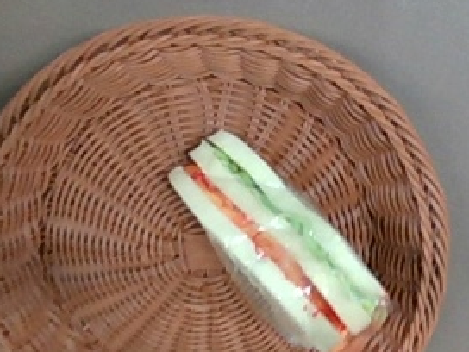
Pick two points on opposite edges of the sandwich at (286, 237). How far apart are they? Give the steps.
True size ~ 5.3 cm
Endpoints: (242, 275), (317, 211)
Size in pixels = sqrt((317 - 242)**2 + (275 - 211)**2) = 99 px
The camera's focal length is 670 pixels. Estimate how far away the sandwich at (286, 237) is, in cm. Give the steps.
Depth = focal length * true size / size in pixels = 670 * 5.3 / 99 = 35.9 cm
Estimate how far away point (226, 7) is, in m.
0.403
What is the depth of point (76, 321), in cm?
46.2
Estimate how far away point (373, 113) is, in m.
0.366
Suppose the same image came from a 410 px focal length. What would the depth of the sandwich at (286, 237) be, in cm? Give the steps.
Depth = focal length * true size / size in pixels = 410 * 5.3 / 99 = 21.9 cm
